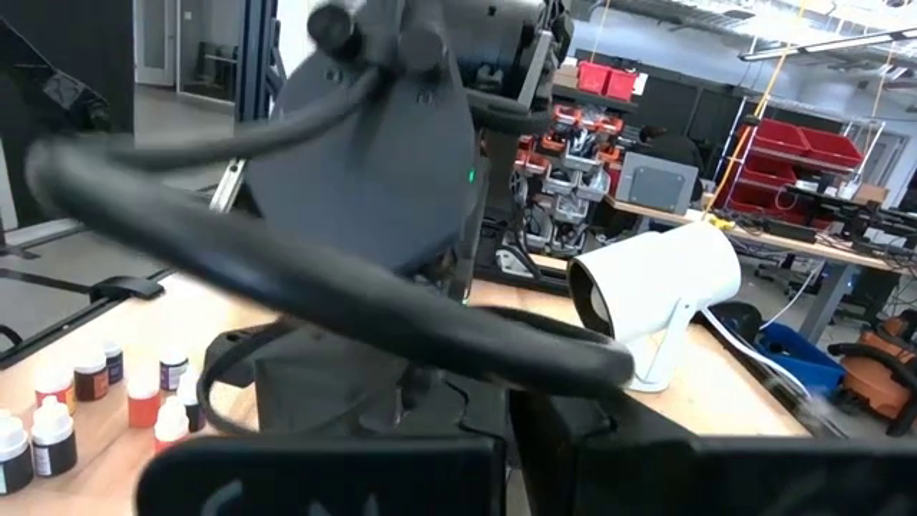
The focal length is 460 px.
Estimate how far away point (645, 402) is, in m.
0.479
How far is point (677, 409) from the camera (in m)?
0.477
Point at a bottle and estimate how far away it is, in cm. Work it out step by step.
Position in the image: (52, 422)
Endpoints: (50, 397), (56, 474)
Span in the image = √((56 − 50)² + (474 − 397)²) = 77 px
Actual span ≈ 4.6 cm
Depth = focal length × actual span / span in the image = 460 × 4.6 / 77 = 27.5 cm
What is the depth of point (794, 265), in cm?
371.0
